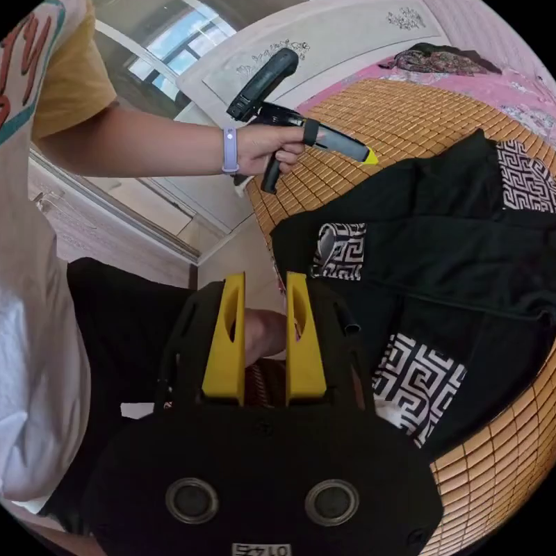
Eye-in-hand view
From the viewpoint of this photo, the spot at 205,336 is 2.9 inches away.
The camera's distance to the spot at 307,196 comes out to 16.9 inches.
Ranking the spot at 322,343 and the spot at 226,188 by depth, the farther comes out as the spot at 226,188.
From where the picture was taken, the spot at 397,126 is about 14.2 inches away.
